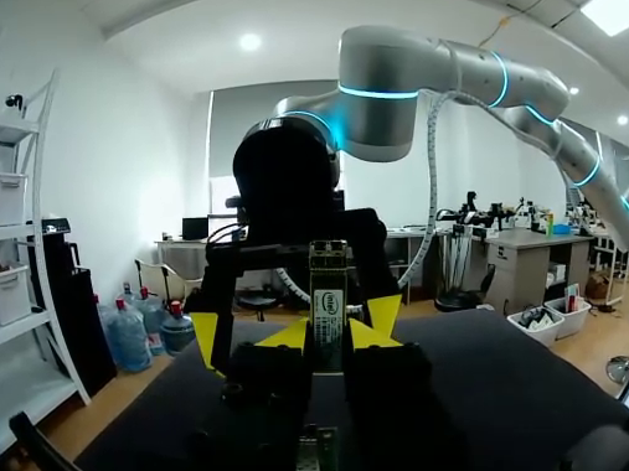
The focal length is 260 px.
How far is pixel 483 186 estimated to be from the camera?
2.571 metres

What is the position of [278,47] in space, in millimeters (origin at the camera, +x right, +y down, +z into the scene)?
(-366, -1765, 1986)

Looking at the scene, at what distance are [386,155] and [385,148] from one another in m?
0.013

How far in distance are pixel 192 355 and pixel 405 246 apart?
2.445 m

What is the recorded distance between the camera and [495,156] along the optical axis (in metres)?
2.520

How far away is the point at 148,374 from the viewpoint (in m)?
1.269

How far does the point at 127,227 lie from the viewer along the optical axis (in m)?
1.930

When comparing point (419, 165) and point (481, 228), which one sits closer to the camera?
point (481, 228)

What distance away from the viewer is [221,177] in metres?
2.982

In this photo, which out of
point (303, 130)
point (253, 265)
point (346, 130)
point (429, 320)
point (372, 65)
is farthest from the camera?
point (429, 320)

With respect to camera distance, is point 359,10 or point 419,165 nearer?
point 359,10

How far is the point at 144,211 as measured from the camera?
2.183 meters

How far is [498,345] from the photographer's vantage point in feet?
1.226

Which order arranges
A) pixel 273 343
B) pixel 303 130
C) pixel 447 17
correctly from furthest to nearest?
pixel 447 17 > pixel 303 130 > pixel 273 343

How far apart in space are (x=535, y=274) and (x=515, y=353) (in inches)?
65.62

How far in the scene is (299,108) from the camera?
0.311 meters

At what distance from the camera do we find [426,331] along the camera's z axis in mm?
488

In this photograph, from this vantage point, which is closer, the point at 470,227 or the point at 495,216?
the point at 495,216

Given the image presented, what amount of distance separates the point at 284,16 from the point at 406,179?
6.913 ft

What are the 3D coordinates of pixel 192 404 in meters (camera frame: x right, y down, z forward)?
(-0.175, 0.242, 0.285)

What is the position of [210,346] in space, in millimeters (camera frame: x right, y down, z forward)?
(-60, 64, 133)

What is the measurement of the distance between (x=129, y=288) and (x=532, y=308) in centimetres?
315.6

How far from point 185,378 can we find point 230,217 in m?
2.813
